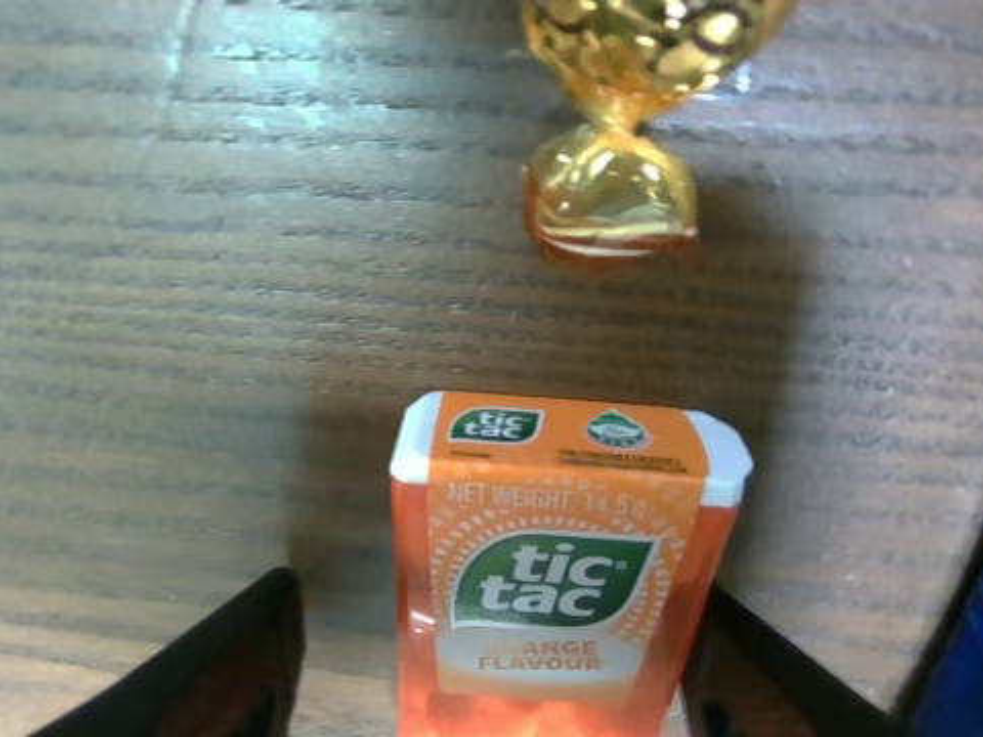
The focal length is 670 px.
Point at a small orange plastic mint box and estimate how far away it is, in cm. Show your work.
Pixel: (568, 498)
Endpoints: (398, 565), (715, 565)
Apparent size = 715 - 398 = 317 px
True size ~ 3.5 cm
Distance = focal length * true size / apparent size = 670 * 3.5 / 317 = 7.4 cm
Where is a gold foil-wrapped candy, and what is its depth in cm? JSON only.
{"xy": [637, 52], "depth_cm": 5.7}
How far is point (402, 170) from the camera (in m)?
0.069
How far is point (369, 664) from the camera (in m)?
0.103
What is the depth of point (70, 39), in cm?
6.5
